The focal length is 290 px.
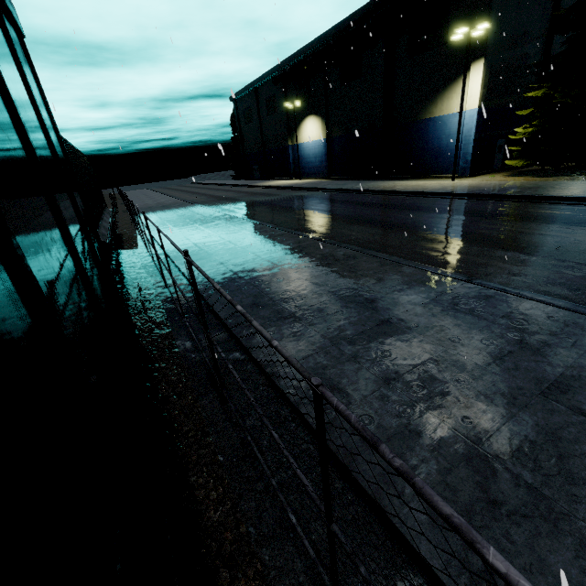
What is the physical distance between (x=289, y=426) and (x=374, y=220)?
1281 cm

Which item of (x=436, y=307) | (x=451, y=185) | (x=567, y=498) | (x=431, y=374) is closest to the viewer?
(x=567, y=498)

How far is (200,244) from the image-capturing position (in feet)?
42.0

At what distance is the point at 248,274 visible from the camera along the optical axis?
28.3 ft

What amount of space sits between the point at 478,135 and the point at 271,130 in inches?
1448

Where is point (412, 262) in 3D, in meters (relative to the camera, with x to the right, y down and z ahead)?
(3.27, -0.84, 8.01)

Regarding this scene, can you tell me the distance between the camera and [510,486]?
268 centimetres

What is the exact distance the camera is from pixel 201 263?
33.3 ft

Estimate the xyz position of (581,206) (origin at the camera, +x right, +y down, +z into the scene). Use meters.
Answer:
(12.54, -3.76, 12.72)

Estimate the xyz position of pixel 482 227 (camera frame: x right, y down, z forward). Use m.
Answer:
(7.36, -2.55, 11.41)

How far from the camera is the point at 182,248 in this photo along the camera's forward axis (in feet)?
40.7

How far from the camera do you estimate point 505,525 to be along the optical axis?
2418mm

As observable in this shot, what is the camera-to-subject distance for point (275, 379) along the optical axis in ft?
14.2

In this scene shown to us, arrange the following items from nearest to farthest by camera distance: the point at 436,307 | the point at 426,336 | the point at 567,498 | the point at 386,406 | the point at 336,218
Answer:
the point at 567,498 < the point at 386,406 < the point at 426,336 < the point at 436,307 < the point at 336,218

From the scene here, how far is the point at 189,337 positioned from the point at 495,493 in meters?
5.28

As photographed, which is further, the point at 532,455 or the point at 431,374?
the point at 431,374

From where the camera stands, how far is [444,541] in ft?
7.75

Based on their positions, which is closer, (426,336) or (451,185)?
(426,336)

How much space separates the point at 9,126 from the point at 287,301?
209 inches

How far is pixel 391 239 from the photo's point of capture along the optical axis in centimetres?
1126

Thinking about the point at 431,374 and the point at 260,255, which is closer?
the point at 431,374

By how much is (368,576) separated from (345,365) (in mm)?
3015

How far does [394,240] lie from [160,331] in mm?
8724
